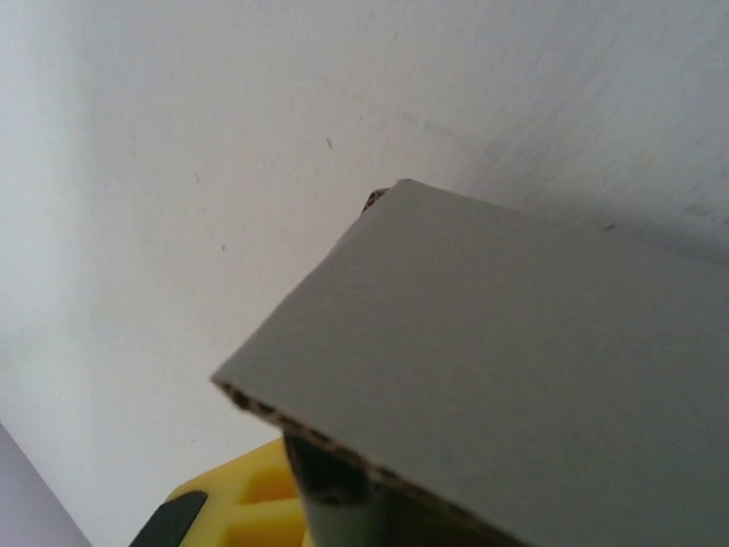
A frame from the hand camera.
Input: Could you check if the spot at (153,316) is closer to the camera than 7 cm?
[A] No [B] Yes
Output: A
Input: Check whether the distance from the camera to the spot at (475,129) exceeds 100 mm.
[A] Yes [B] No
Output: B
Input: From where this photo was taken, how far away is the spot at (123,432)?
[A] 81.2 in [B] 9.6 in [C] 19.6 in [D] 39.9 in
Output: B
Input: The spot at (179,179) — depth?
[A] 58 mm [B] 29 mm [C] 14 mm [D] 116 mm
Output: D
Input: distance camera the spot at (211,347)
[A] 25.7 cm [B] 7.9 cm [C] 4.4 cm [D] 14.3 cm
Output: D
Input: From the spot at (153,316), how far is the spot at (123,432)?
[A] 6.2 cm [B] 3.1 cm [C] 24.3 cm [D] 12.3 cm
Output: D
